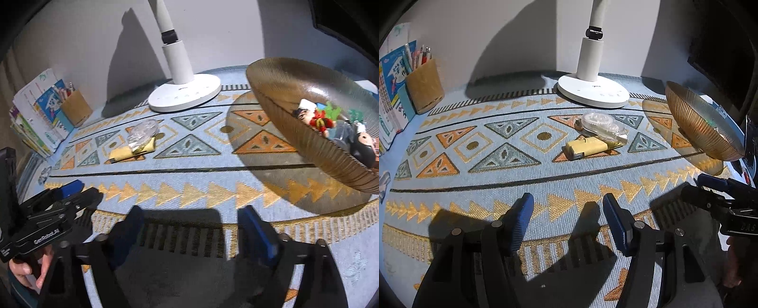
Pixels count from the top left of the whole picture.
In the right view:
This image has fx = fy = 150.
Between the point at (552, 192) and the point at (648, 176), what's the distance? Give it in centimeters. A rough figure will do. The distance is about 12 cm.
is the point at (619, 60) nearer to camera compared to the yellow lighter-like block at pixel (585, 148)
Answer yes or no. No.
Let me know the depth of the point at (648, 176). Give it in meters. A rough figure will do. The depth is 0.16 m.
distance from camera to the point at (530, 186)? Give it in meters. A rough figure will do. 0.14 m or so.
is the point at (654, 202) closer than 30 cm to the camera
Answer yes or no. Yes.
